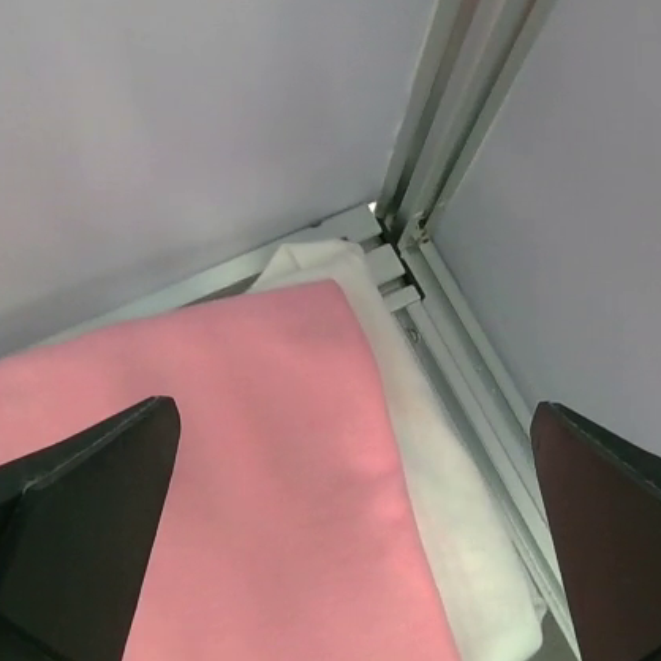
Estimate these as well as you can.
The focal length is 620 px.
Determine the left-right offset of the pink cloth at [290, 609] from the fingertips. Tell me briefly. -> It's 0.027 m left.
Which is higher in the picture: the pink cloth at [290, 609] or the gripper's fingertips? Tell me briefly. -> The gripper's fingertips are higher in the picture.
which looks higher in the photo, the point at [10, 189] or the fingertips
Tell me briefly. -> The point at [10, 189] is higher in the photo.
